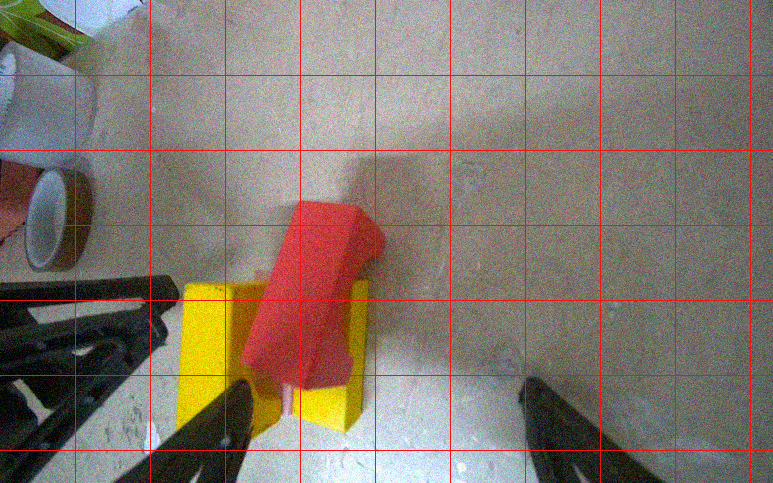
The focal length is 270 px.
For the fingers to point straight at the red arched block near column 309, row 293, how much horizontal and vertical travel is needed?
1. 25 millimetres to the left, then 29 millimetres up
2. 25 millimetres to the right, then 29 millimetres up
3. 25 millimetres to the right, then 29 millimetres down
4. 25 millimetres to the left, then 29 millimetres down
1.
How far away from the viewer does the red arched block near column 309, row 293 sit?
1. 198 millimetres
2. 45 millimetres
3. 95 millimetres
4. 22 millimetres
3.
